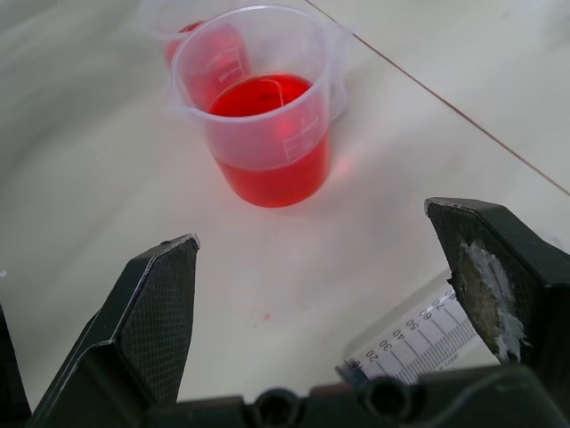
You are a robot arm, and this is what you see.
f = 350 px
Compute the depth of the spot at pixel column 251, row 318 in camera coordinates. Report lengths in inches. 8.8 in or so.
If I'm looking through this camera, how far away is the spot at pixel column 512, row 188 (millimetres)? Close to 253 mm.
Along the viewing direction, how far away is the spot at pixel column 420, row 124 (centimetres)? I'd say 28.4 cm.
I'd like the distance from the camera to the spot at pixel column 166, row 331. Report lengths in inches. Roughly 3.0 in.
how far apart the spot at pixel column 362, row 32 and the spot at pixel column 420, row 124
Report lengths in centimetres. About 11.9 cm, straight-line.
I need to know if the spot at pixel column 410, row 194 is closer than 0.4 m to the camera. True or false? True.
